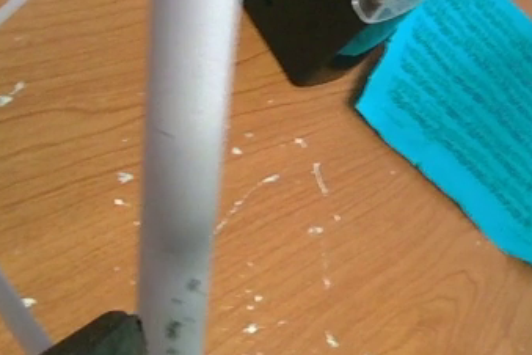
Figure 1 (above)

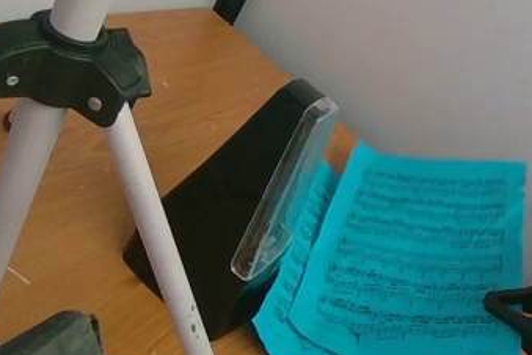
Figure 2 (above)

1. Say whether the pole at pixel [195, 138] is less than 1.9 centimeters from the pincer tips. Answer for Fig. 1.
No
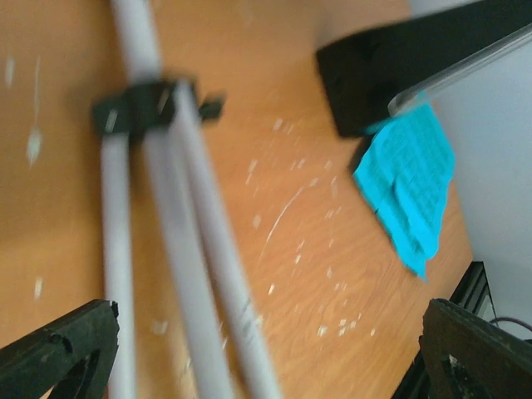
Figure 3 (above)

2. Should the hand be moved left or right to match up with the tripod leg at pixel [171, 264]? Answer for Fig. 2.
Left
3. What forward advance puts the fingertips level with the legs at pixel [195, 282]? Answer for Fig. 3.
6.6 centimeters
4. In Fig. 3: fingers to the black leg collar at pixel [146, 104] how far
12.9 centimeters
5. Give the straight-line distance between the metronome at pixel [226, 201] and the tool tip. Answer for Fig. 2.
35.7 centimeters
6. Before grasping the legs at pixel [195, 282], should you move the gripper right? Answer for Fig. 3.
No
